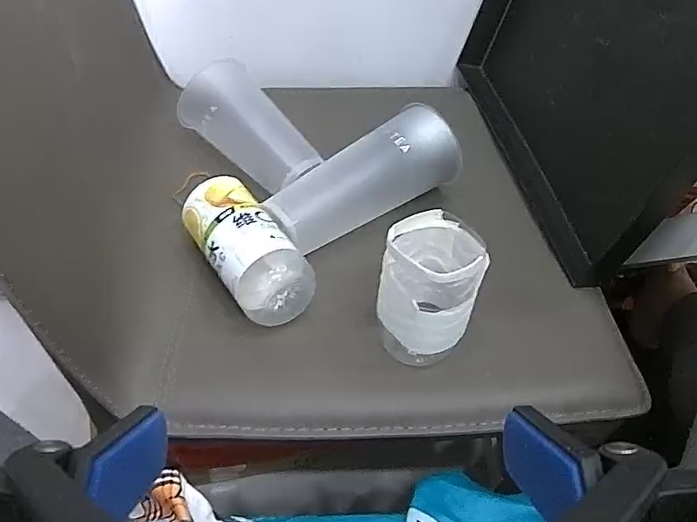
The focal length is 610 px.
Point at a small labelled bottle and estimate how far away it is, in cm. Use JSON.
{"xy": [246, 248], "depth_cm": 45.0}
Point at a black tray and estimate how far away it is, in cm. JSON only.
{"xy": [657, 51], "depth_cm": 45.4}
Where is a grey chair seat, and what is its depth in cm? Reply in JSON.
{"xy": [509, 379], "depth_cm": 45.9}
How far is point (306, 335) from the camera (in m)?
0.47
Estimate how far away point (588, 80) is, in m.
0.54
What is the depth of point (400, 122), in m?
0.55
